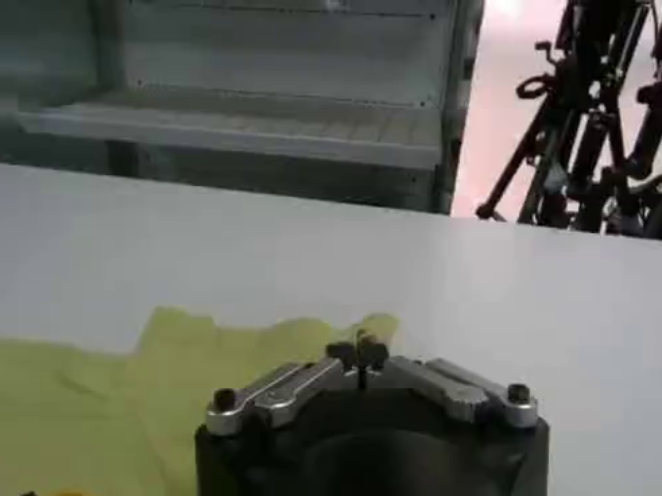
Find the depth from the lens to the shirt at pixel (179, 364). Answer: Approx. 0.228 meters
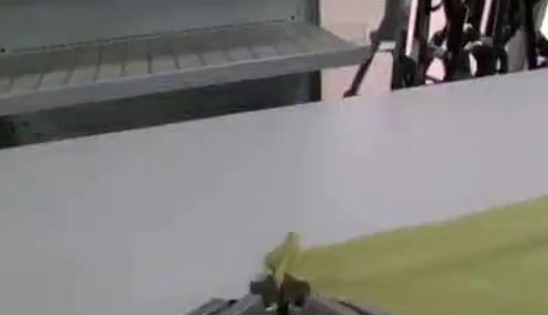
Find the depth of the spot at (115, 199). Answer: Approx. 0.306 meters
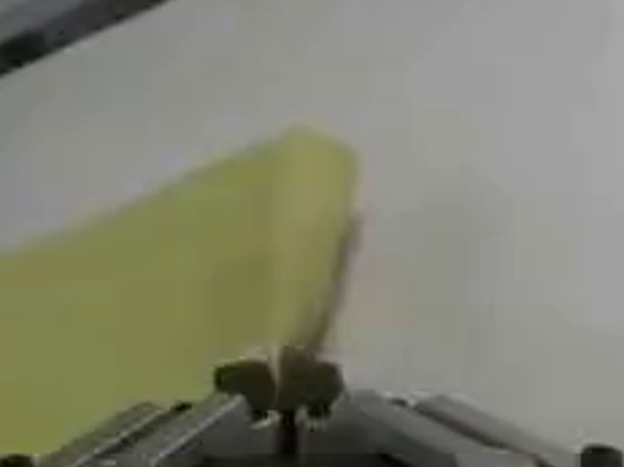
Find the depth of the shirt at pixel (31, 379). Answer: Approx. 0.305 meters
